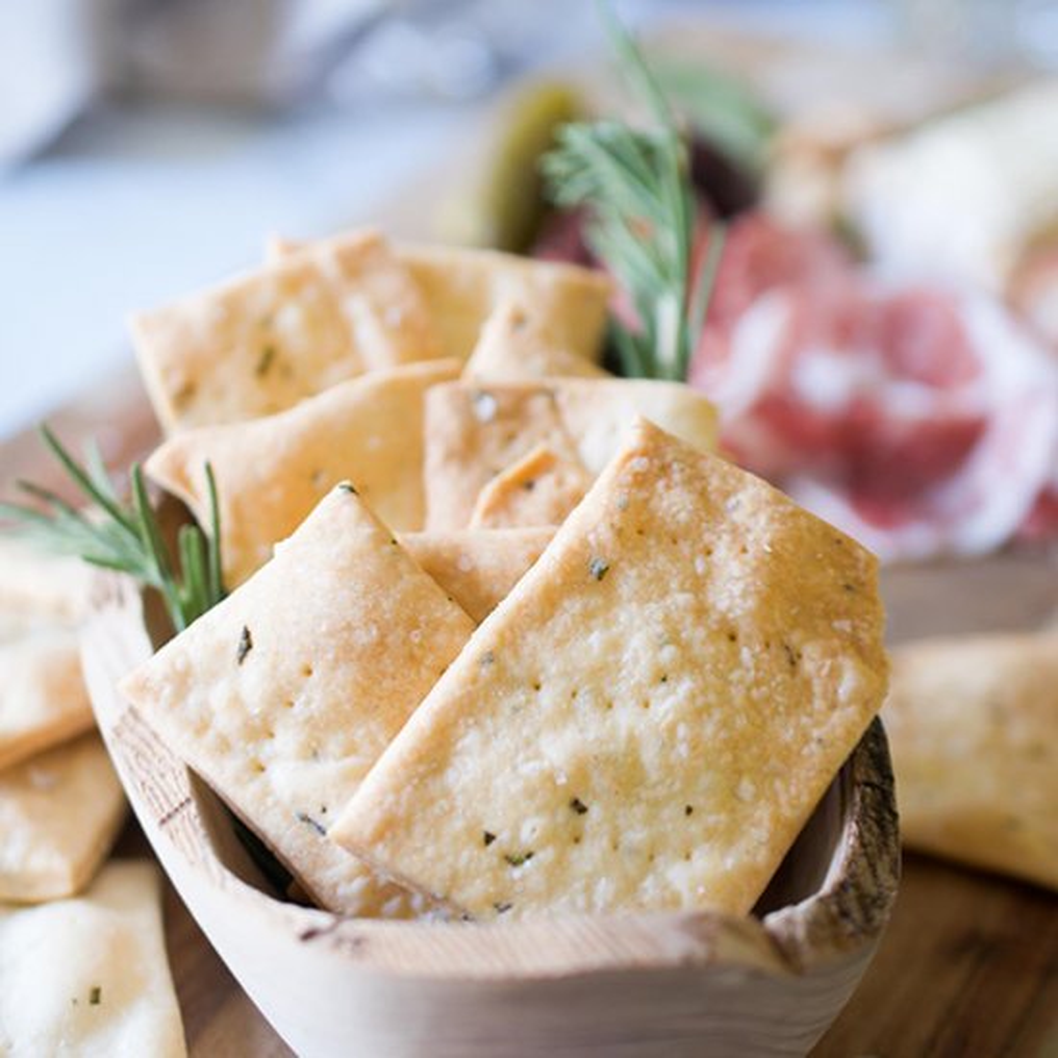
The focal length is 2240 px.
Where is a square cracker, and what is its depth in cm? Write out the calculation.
Location: (637, 703)
Opposite edges: (418, 887), (837, 533)
Span in the image = sqrt((837 - 418)**2 + (887 - 533)**2) = 549 px
Physical span ~ 6.3 cm
Depth = focal length * physical span / span in the image = 2240 * 6.3 / 549 = 25.7 cm
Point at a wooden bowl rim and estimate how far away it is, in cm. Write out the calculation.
Location: (522, 939)
Opposite edges: (124, 783), (874, 939)
Span in the image = sqrt((874 - 124)**2 + (939 - 783)**2) = 766 px
Physical span ~ 8.3 cm
Depth = focal length * physical span / span in the image = 2240 * 8.3 / 766 = 24.3 cm
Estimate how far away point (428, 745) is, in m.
0.251
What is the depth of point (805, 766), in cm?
25.5
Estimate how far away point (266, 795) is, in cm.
26.0
